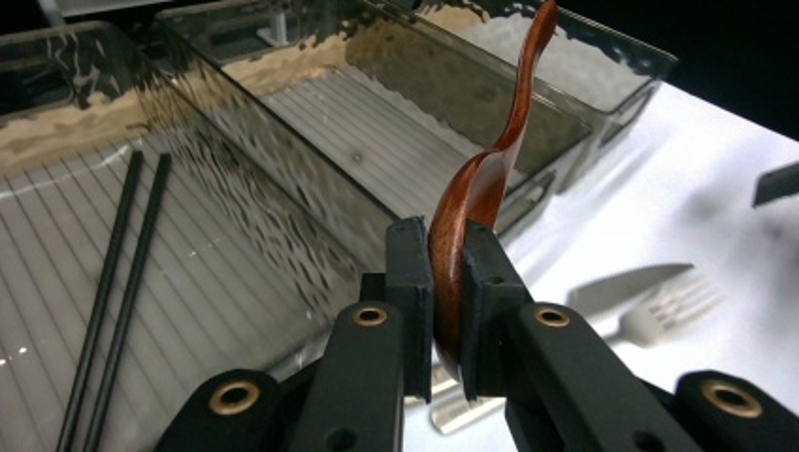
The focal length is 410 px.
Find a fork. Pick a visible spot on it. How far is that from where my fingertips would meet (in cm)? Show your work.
Where the fingertips would meet: pixel (434, 253), depth ≈ 11.4 cm
Fork: pixel (675, 304), depth ≈ 26.7 cm
Forward = object depth - fingertip depth = 26.7 - 11.4 = 15.3 cm
Right of the fingertips ≈ 17.2 cm
Down from the fingertips ≈ 4.4 cm
Distance = √(forward² + right² + down²) = √(15.3² + 17.2² + 4.4²) = 23.4 cm
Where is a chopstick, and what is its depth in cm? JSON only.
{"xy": [136, 159], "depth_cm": 28.1}
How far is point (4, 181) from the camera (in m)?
0.26
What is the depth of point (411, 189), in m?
0.30
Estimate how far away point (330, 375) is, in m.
0.06
